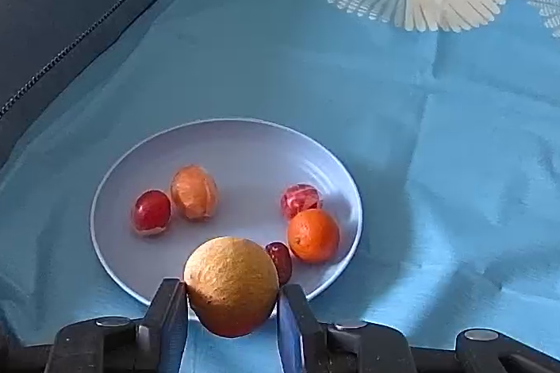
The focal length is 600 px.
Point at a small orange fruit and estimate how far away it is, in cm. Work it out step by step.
Position in the image: (310, 232)
Endpoints: (313, 208), (313, 262)
Span in the image = 262 - 208 = 54 px
True span ≈ 3.7 cm
Distance = focal length · true span / span in the image = 600 · 3.7 / 54 = 41.1 cm
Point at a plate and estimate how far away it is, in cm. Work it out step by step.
Position in the image: (253, 160)
Endpoints: (91, 215), (361, 205)
Span in the image = √((361 - 91)² + (215 - 205)²) = 270 px
True span ≈ 20.0 cm
Distance = focal length · true span / span in the image = 600 · 20.0 / 270 = 44.4 cm
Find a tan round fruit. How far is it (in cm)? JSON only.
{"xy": [231, 275], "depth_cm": 13.1}
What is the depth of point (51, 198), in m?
0.47
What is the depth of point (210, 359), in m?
0.36
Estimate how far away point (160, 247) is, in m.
0.43
